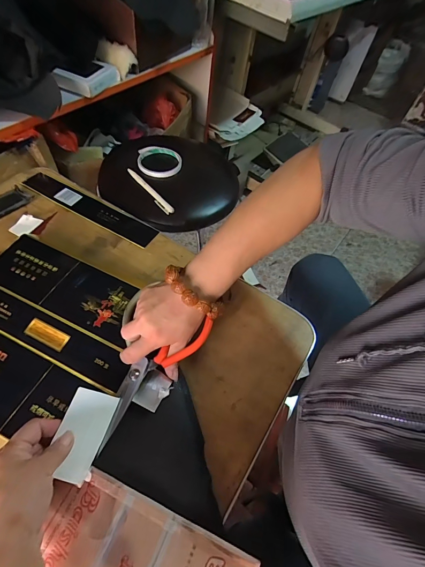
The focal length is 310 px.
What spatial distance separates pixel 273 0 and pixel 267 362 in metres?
0.732

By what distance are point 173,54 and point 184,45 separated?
3.4 centimetres

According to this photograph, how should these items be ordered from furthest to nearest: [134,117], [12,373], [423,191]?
[134,117]
[12,373]
[423,191]

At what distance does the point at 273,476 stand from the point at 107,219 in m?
0.703

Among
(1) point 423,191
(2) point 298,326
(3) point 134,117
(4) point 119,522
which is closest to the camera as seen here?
(1) point 423,191

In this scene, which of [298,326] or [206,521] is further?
[298,326]

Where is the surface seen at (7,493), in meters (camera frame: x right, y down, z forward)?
(-0.160, 0.164, 0.239)

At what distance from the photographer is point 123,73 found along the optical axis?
644 mm

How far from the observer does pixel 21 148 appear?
0.579 m

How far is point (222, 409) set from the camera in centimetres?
36.8

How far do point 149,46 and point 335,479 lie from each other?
2.817ft

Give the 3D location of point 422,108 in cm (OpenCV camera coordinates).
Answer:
(118.7, -98.8, 173.1)

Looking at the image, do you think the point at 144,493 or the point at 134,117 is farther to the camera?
the point at 134,117

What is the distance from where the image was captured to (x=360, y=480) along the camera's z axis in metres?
0.207

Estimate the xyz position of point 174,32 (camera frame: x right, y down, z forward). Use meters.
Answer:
(-0.083, -0.543, 0.665)

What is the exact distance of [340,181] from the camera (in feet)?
0.957

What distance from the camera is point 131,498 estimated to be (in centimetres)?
30.5

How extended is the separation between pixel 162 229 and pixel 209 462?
38.8 centimetres

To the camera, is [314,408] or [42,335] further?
[42,335]

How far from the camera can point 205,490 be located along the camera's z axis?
0.317 metres

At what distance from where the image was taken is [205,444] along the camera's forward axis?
0.347 metres

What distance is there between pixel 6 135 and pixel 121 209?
24.0cm

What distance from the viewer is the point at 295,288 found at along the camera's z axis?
0.613 m
